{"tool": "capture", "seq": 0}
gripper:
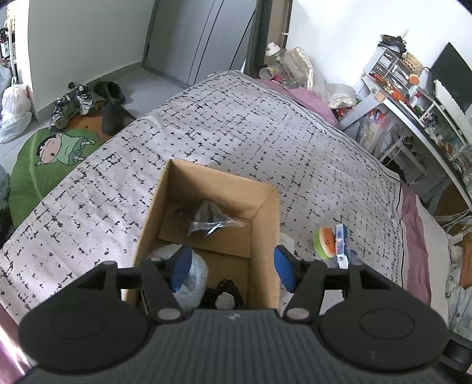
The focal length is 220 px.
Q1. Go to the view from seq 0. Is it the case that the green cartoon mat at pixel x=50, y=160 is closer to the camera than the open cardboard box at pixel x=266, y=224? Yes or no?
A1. no

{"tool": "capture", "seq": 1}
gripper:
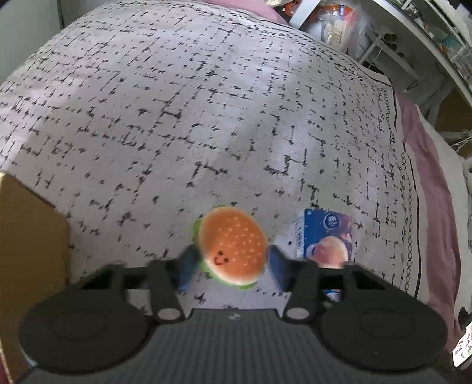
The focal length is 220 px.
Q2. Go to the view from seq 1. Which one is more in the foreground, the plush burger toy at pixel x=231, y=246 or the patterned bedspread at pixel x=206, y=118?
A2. the plush burger toy

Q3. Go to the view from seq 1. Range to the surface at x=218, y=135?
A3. 20.8 centimetres

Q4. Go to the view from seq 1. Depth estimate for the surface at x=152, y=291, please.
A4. 7.0 centimetres

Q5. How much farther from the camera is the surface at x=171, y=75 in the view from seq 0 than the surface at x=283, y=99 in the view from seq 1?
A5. 111.3 centimetres

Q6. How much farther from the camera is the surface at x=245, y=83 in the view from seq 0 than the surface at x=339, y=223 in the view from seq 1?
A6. 48.1 centimetres

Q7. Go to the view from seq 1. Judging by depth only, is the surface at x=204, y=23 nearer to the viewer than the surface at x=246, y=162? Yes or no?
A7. no

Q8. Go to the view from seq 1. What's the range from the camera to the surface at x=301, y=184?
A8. 20.8 centimetres

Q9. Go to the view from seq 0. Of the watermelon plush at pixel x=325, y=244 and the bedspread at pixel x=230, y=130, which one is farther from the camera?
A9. the bedspread

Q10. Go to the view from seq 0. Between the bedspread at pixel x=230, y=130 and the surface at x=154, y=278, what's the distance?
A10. 45.3 centimetres

